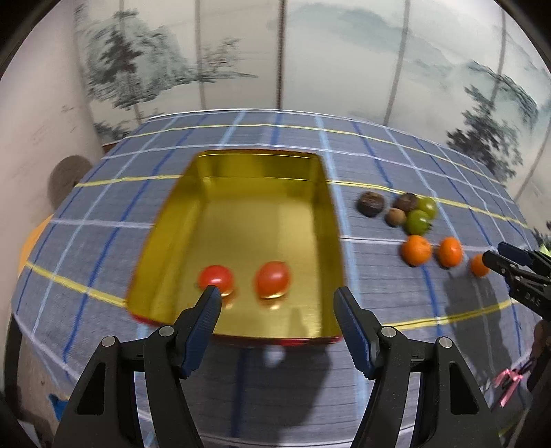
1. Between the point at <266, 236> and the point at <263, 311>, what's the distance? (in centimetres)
The 3D distance between the point at <266, 236> and the point at <263, 311> comes to 8.7cm.
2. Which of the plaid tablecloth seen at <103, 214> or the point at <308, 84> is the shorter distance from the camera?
The plaid tablecloth seen at <103, 214> and the point at <308, 84> differ in depth, and the closer of them is the plaid tablecloth seen at <103, 214>.
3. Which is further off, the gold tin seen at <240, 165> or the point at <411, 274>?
Ranking the gold tin seen at <240, 165> and the point at <411, 274> by depth, the farther comes out as the gold tin seen at <240, 165>.
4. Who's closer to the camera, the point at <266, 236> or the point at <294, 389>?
In the comparison between the point at <266, 236> and the point at <294, 389>, the closer to the camera is the point at <294, 389>.
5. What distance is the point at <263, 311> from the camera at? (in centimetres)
From the viewpoint of this photo, the point at <263, 311> is 18.5cm away.
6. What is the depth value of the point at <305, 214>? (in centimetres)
The point at <305, 214> has a depth from the camera of 26.5cm.
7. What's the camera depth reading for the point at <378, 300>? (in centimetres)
From the viewpoint of this photo, the point at <378, 300> is 19.2cm away.
